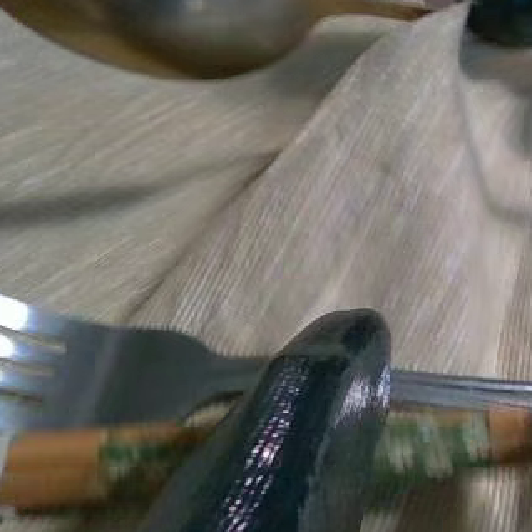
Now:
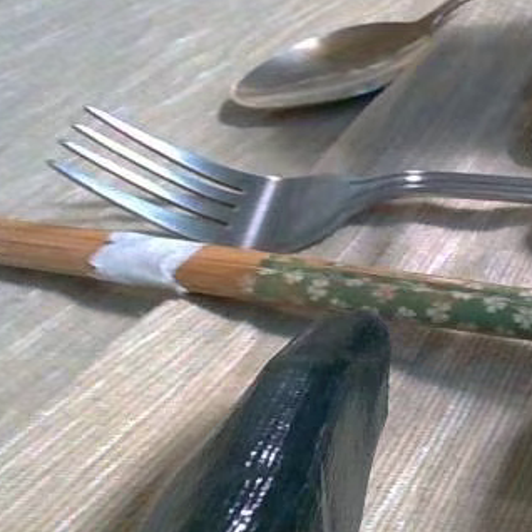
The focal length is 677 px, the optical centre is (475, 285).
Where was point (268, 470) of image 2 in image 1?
on the gripper
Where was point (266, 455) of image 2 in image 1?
on the gripper
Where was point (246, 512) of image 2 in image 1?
on the gripper
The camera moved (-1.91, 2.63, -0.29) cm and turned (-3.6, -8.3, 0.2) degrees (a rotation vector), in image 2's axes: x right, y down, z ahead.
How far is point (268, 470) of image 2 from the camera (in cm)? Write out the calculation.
Same point in image 1: it moves with the camera, so can't triangulate
Depth by eye ≈ 6.3 cm
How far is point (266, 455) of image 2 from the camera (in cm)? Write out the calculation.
Same point in image 1: it moves with the camera, so can't triangulate
Depth by eye ≈ 6.5 cm
